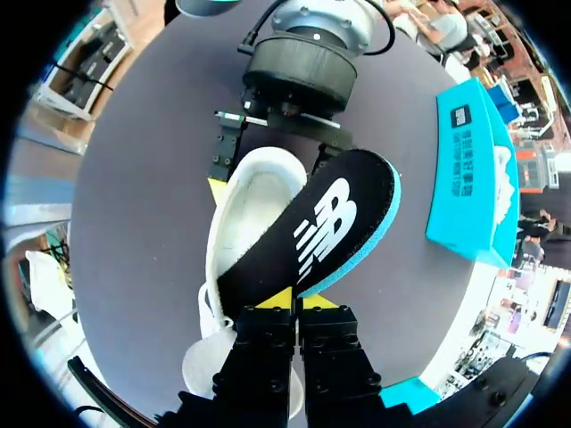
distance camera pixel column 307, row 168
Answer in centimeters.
It's 23.5 centimeters away.

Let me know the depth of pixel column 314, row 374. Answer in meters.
Close to 0.051 meters.

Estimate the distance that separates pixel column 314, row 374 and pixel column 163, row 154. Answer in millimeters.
I'd say 270 millimeters.

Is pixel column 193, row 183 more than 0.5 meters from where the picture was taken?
Nope.

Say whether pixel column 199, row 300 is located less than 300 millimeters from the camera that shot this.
Yep.

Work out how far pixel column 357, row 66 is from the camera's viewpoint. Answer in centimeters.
That's 24.6 centimeters.

